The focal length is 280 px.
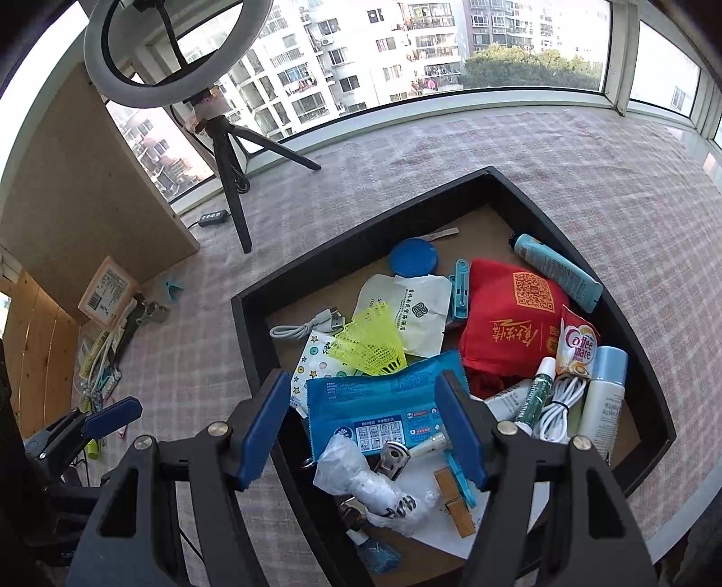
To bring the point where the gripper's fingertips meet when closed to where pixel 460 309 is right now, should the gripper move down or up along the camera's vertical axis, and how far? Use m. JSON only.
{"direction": "up", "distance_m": 0.029}

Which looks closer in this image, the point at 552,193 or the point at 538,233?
the point at 538,233

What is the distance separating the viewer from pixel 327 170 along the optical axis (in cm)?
39.6

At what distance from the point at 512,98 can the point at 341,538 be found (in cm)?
69.5

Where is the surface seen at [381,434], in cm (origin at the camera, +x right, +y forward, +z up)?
(1.5, 18.6, -9.7)

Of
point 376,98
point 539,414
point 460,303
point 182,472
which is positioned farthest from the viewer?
point 376,98

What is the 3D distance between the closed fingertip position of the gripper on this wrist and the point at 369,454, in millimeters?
87

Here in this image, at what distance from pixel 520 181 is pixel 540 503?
35.9cm

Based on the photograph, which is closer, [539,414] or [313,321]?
[539,414]

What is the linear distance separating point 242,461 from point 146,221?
446 mm

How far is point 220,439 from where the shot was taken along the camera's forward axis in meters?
0.068

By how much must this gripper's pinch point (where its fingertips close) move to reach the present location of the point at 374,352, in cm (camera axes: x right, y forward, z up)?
(0.9, 9.2, -0.5)

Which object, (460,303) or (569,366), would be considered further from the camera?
(460,303)

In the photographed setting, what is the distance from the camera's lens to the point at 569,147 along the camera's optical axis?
0.305 m

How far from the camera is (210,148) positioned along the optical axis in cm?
35.5

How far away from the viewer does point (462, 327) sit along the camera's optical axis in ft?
0.769

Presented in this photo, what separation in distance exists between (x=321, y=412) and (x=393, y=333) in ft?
0.282

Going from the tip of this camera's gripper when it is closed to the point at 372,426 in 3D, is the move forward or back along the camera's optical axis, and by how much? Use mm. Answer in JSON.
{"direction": "forward", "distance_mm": 60}

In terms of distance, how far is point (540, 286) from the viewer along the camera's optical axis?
0.650 feet

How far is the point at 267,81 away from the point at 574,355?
1.789 ft

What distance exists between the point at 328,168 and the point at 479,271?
0.955ft

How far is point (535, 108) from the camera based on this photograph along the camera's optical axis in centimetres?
36.3

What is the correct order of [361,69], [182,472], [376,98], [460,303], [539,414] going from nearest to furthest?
1. [182,472]
2. [539,414]
3. [460,303]
4. [361,69]
5. [376,98]

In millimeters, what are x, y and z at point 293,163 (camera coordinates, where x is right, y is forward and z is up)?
(-118, 431, 238)

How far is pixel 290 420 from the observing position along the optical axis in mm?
231

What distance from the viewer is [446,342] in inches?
9.27

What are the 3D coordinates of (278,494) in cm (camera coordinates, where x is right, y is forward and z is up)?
(-8.4, 22.1, -19.4)
